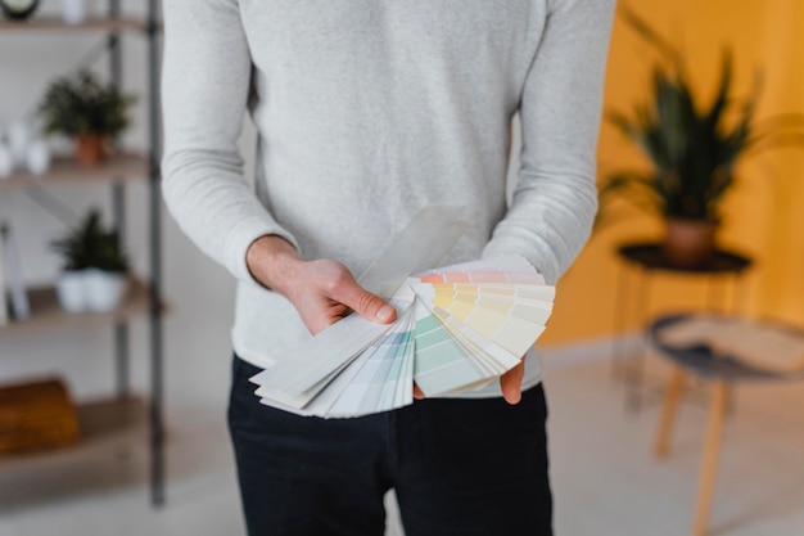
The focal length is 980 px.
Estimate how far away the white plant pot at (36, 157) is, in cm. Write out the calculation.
Edge pixels: (38, 139), (38, 175)
True span ≈ 8.5 cm
Apparent span = 175 − 139 = 36 px
Distance = focal length × true span ÷ apparent span = 980 × 8.5 ÷ 36 = 231.4 cm
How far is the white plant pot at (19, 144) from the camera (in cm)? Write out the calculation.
Edge pixels: (15, 119), (23, 163)
True span ≈ 10.8 cm
Apparent span = √((23 − 15)² + (163 − 119)²) = 45 px
Distance = focal length × true span ÷ apparent span = 980 × 10.8 ÷ 45 = 235.2 cm
